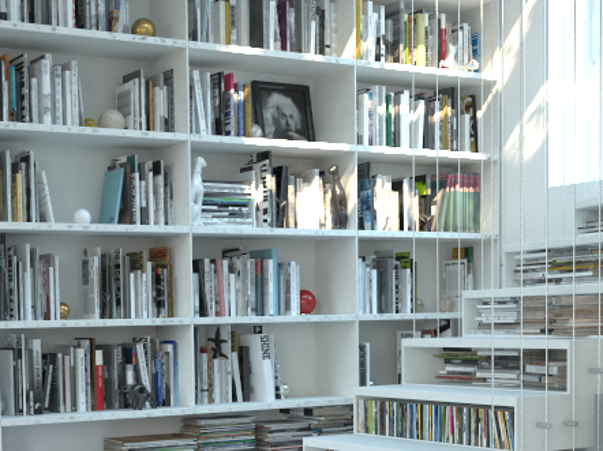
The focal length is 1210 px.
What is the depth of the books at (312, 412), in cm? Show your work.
Endpoints: (280, 412), (352, 410)
Actual span ≈ 32.3 cm
Span in the image = √((352 - 280)² + (412 - 410)²) = 72 px
Distance from the camera = focal length × actual span / span in the image = 1210 × 32.3 / 72 = 542.8 cm
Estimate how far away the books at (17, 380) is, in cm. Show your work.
Endpoints: (11, 333), (15, 415)
Actual span ≈ 32.1 cm
Span in the image = √((15 - 11)² + (415 - 333)²) = 82 px
Distance from the camera = focal length × actual span / span in the image = 1210 × 32.1 / 82 = 473.7 cm
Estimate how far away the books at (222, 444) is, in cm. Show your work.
Endpoints: (198, 446), (256, 442)
Actual span ≈ 25.1 cm
Span in the image = √((256 - 198)² + (446 - 442)²) = 58 px
Distance from the camera = focal length × actual span / span in the image = 1210 × 25.1 / 58 = 523.6 cm
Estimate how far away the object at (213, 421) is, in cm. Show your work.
Endpoints: (180, 421), (253, 421)
Actual span ≈ 31.5 cm
Span in the image = 253 - 180 = 73 px
Distance from the camera = focal length × actual span / span in the image = 1210 × 31.5 / 73 = 522.1 cm
